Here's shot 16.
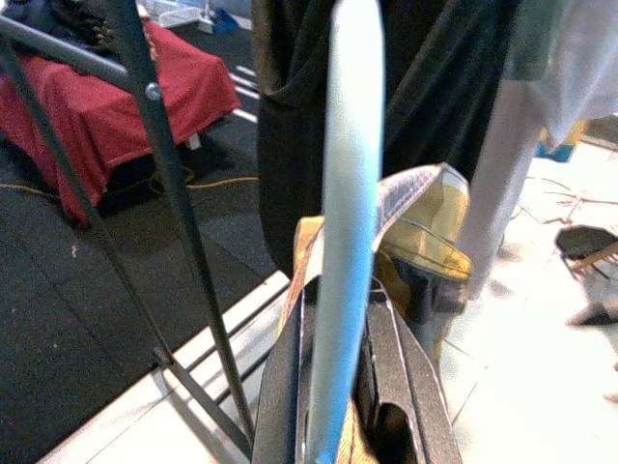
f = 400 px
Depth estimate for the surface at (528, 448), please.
870 mm.
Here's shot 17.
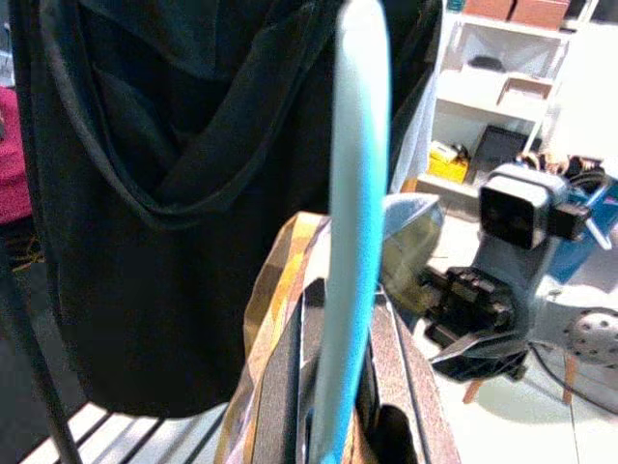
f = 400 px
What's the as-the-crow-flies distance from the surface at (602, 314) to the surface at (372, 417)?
315 mm.
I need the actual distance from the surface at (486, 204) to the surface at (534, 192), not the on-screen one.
31 mm.
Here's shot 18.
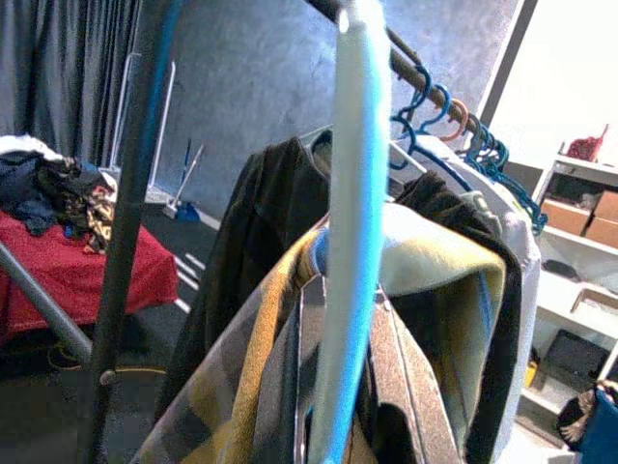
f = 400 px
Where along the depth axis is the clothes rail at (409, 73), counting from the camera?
416 mm.
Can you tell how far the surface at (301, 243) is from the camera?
115 mm.
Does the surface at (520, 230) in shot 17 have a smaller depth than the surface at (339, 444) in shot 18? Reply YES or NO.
NO.
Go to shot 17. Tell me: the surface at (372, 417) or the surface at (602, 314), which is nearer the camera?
The surface at (372, 417).
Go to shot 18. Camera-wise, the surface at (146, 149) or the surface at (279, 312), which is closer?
The surface at (279, 312).
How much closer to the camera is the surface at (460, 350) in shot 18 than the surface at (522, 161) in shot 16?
451 mm.
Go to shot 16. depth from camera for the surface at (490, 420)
918 mm.
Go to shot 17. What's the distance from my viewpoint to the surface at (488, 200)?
262 mm.
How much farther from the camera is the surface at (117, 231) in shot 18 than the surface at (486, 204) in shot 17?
68 mm.
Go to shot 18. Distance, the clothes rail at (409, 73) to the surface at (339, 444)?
423 mm.
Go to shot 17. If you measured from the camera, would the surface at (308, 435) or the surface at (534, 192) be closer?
The surface at (308, 435).
